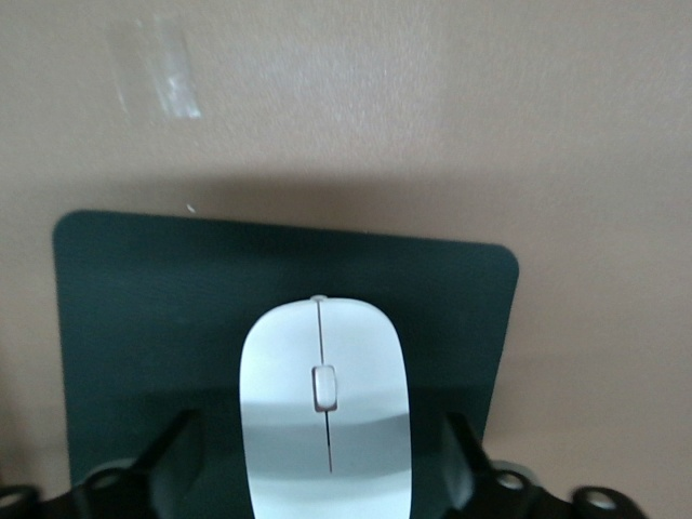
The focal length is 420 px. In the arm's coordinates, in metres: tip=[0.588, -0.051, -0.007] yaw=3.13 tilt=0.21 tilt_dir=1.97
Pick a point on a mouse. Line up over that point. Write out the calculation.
Mouse: pixel (324, 416)
Where the gripper would land: (323, 422)
Offset right in the picture ≈ 0.001 m
Offset up in the picture ≈ 0.015 m
Picture right, in the arm's axes = (cos(yaw), sin(yaw)) = (cos(3.13), sin(3.13)) = (-1.000, 0.012)
Picture up, in the arm's axes = (-sin(yaw), cos(yaw)) = (-0.012, -1.000)
Move = offset right × picture right + offset up × picture up = 0.001 × (-1.000, 0.012) + 0.015 × (-0.012, -1.000) = (-0.001, -0.015) m
New position = tip + move = (0.588, -0.051) + (-0.001, -0.015) = (0.587, -0.066) m
Distance to move = √((-0.001)² + (-0.015)²) = 0.015 m
Lined up before moving (within 0.02 m)? 0.015 < 0.02, so yes
